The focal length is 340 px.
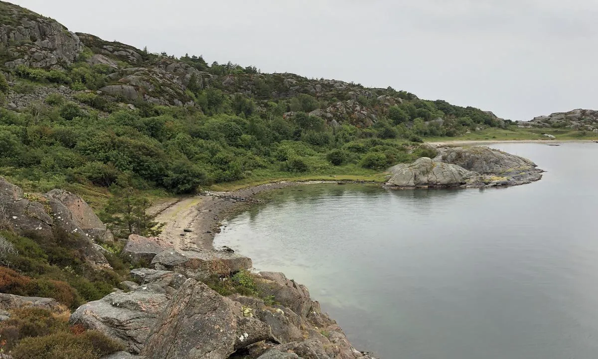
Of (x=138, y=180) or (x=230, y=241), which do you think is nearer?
(x=230, y=241)

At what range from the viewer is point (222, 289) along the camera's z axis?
17.3 meters

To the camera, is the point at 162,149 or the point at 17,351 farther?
the point at 162,149

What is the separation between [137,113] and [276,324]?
74.9m

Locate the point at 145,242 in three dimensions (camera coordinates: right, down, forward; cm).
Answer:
(-981, 403, 2175)

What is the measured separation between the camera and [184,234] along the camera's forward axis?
37.6 m

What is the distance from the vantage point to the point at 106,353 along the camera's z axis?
9117 millimetres

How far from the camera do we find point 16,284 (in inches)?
448

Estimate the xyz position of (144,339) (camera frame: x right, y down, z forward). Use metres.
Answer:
(-4.71, 4.86, 10.35)

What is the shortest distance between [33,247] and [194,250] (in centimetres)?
1417

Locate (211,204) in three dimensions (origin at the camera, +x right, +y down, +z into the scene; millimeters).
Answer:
(-13619, 3820, 52625)

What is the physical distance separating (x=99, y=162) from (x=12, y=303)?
44.8m

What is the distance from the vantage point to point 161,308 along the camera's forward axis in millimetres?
12164

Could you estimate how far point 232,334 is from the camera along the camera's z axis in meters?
9.71

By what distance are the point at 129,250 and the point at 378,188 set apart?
59.3 metres

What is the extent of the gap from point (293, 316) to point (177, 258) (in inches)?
302

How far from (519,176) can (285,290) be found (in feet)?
250

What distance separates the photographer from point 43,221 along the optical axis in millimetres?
15219

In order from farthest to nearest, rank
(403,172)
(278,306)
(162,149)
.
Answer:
(403,172), (162,149), (278,306)

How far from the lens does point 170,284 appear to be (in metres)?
15.4

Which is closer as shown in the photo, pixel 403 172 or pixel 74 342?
pixel 74 342

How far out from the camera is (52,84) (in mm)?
79438

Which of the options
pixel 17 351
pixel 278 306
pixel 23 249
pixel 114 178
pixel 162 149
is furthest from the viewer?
pixel 162 149
